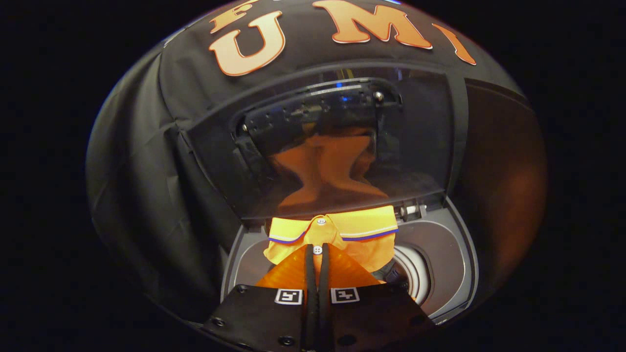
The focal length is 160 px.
The scene depth at pixel (x=257, y=92) is 46 centimetres.
Ranking pixel (x=203, y=175) and pixel (x=316, y=76) by depth, the farther comes out as pixel (x=203, y=175).
Between pixel (x=197, y=253) and pixel (x=366, y=65), the greater distance from the camera belongs to pixel (x=197, y=253).
The distance from the camera to pixel (x=183, y=177) comes out to 48 centimetres.
The distance between the lens and pixel (x=258, y=86) is 44 centimetres.
